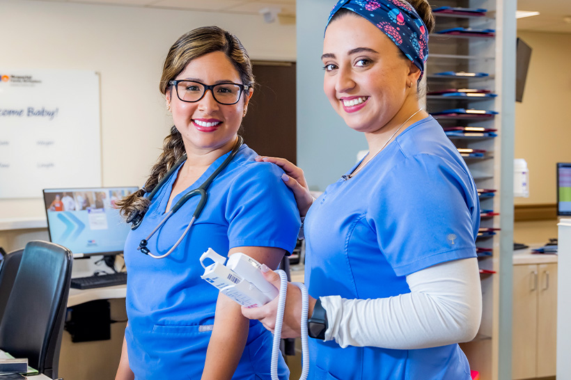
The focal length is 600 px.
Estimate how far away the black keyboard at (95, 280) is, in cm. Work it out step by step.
Endpoints: (70, 284), (126, 277)
True span ~ 28.1 cm
Span in the image = sqrt((126 - 70)**2 + (284 - 277)**2) = 56 px
Distance = focal length * true span / span in the image = 600 * 28.1 / 56 = 301.1 cm
